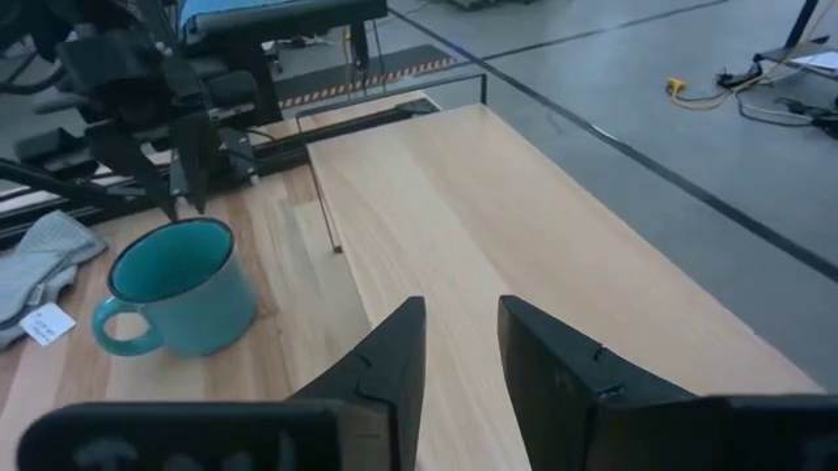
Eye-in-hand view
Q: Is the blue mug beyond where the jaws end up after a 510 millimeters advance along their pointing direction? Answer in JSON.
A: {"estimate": false}
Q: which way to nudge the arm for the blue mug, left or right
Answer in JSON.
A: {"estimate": "left"}
